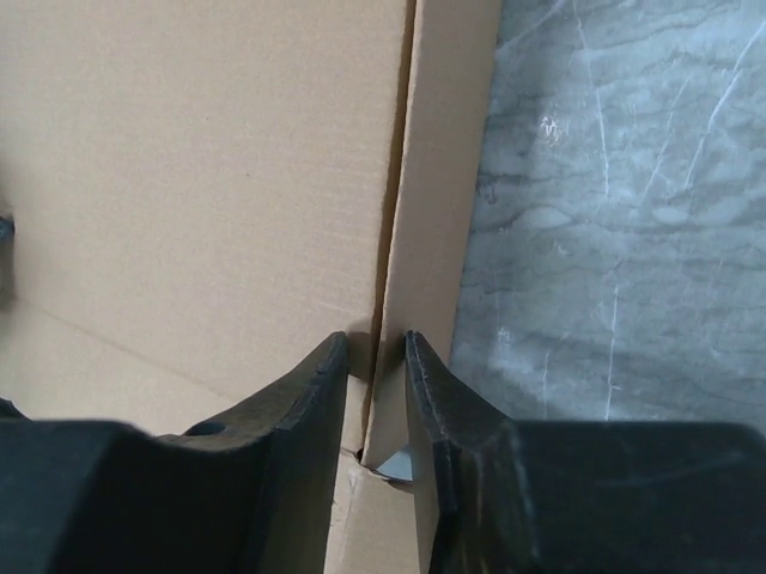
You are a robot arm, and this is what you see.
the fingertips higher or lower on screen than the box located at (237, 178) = Lower.
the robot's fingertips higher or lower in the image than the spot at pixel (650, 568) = Higher.
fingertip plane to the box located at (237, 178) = 1.8 inches.
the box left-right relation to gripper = Left.
